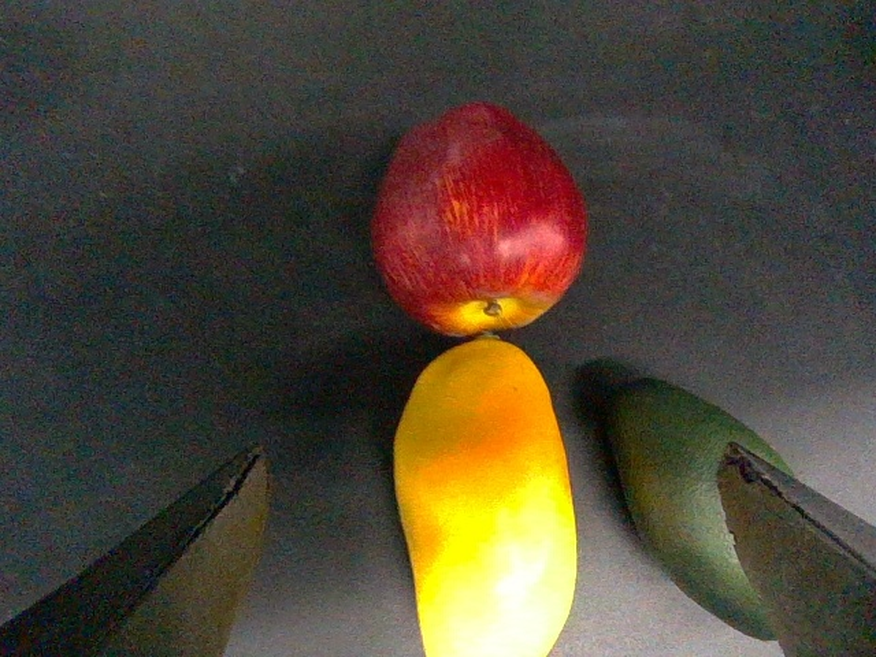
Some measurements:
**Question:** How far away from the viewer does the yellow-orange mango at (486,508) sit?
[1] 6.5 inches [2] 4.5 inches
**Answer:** [1]

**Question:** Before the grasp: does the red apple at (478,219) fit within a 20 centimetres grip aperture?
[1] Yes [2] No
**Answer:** [1]

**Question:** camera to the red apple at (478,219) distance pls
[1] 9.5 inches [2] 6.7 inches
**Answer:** [2]

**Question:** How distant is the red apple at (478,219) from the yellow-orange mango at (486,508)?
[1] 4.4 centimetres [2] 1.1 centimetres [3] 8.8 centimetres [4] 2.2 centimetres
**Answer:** [3]

